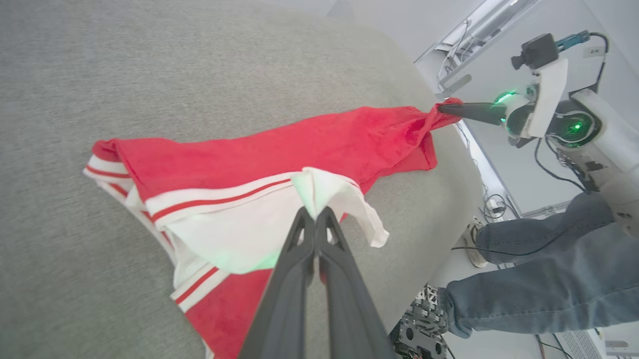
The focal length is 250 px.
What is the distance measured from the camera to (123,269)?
0.156 meters

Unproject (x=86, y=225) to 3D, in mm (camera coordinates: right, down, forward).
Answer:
(-153, 36, 154)

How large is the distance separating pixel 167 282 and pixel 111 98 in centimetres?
15.4

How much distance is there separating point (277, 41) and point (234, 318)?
0.338 meters

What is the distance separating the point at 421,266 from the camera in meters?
0.330

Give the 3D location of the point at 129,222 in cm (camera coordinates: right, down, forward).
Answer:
(-13.4, 3.7, 16.7)

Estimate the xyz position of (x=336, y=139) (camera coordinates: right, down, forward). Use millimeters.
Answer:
(21, -38, 297)

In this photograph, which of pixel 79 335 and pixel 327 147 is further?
pixel 327 147

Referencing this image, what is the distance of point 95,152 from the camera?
0.538 ft

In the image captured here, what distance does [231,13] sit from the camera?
32.3 cm

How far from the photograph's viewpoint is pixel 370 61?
0.476 m

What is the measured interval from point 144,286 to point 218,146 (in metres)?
0.118

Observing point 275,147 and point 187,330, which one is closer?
point 187,330

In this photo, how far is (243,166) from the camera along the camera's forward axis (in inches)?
8.22

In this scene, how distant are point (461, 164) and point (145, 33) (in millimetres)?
568

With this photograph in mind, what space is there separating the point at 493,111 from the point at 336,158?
0.760 feet

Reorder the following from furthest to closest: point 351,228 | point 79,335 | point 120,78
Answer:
point 351,228, point 120,78, point 79,335

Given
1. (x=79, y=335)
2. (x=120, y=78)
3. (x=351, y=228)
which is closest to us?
(x=79, y=335)

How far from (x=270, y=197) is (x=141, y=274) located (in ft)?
0.337

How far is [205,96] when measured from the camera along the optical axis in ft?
0.789

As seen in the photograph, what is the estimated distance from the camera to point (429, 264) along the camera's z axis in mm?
340

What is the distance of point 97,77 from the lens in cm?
19.5

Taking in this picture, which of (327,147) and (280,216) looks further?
(327,147)
